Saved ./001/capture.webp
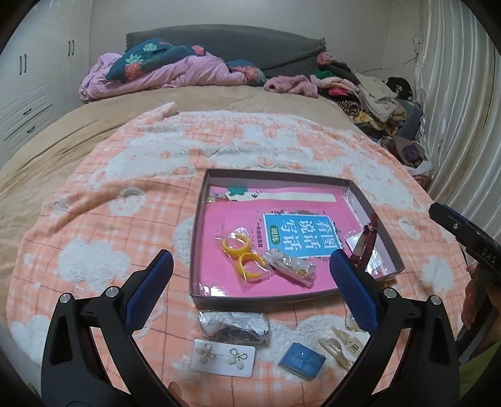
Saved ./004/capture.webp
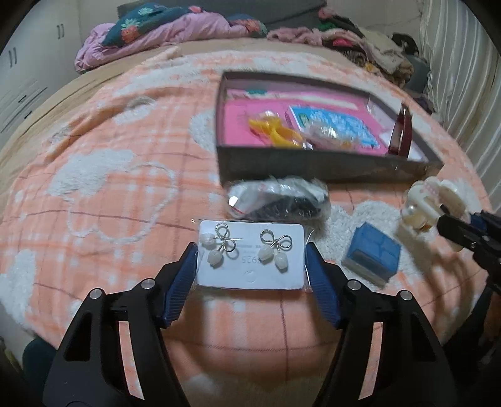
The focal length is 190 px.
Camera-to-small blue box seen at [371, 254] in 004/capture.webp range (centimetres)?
11.2 cm or so.
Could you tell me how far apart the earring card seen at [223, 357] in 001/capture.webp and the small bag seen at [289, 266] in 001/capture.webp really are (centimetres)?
Just about 13.4 cm.
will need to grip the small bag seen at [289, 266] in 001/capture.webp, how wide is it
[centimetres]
2.5 cm or so.
